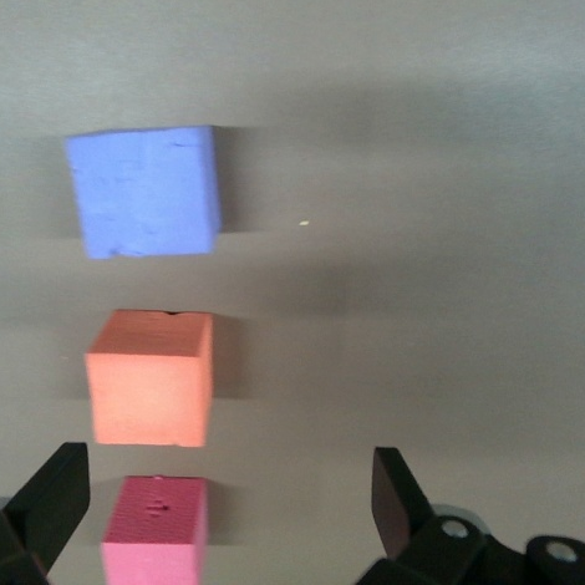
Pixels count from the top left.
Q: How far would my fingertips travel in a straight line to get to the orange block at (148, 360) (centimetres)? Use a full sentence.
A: The Euclidean distance from the gripper fingertips to the orange block at (148, 360) is 11.1 centimetres.
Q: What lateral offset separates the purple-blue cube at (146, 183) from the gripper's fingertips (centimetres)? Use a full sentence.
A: Lining my fingers up with the purple-blue cube at (146, 183) takes a sideways move of 4.4 centimetres left.
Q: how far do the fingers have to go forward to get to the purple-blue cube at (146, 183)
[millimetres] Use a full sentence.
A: The along-axis distance from the fingertips to the purple-blue cube at (146, 183) works out to 71 millimetres.
